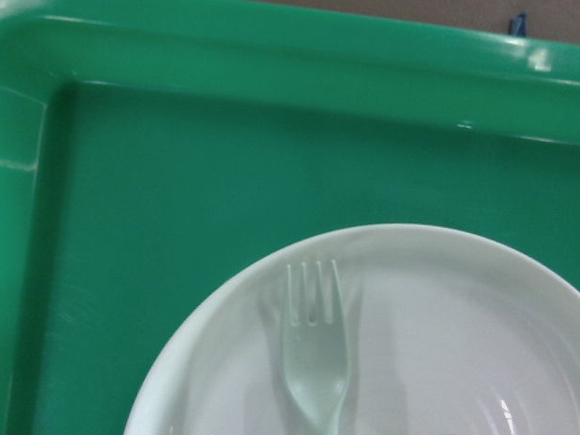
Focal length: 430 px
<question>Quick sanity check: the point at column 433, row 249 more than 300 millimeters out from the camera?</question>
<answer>no</answer>
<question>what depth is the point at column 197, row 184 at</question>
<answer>I'd estimate 16.7 centimeters.</answer>
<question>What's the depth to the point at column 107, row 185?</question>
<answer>About 16.6 centimeters.</answer>
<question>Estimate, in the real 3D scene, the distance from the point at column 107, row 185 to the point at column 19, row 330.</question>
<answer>I'd say 6.4 centimeters.</answer>
